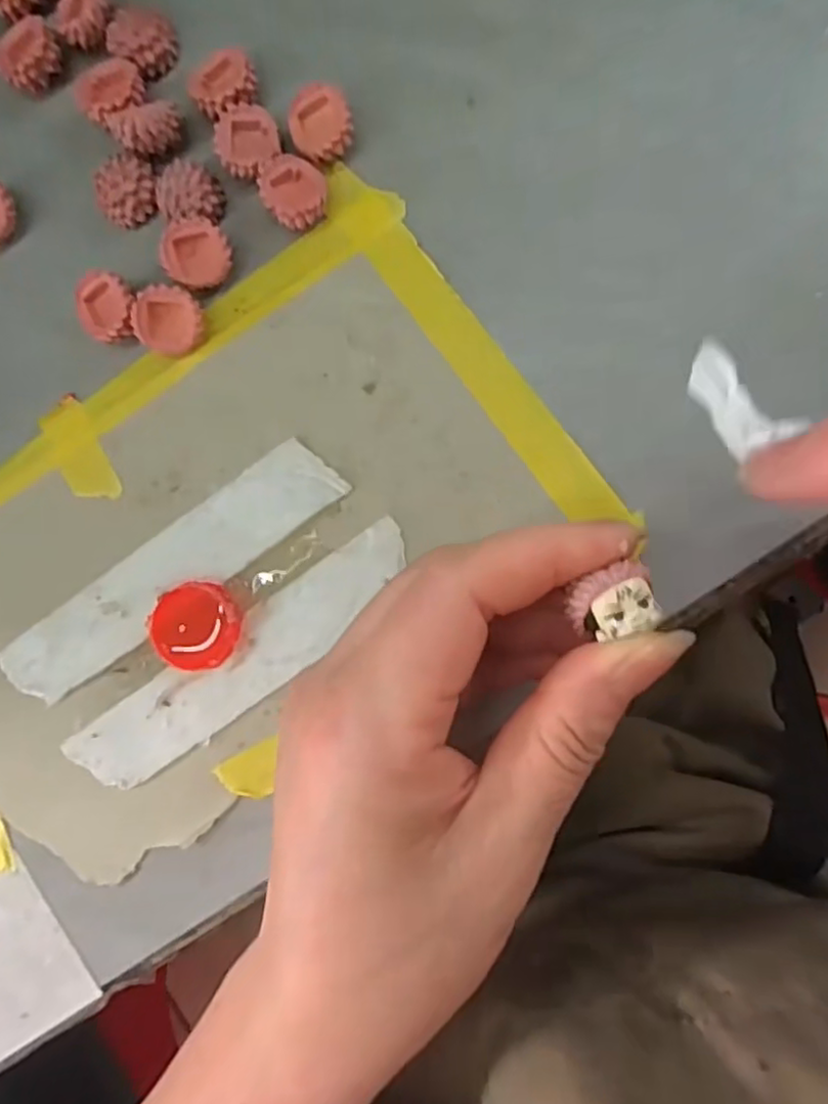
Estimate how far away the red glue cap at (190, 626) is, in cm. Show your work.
Edges: (147, 625), (244, 625)
True size ≈ 2.9 cm
Apparent size = 244 − 147 = 97 px
Focal length ≈ 680 px
Depth = focal length × true size ÷ apparent size = 680 × 2.9 ÷ 97 = 20.3 cm
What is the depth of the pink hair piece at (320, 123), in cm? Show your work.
Edges: (320, 82), (320, 164)
True size ≈ 2.4 cm
Apparent size = 164 − 82 = 82 px
Depth = focal length × true size ÷ apparent size = 680 × 2.4 ÷ 82 = 19.9 cm
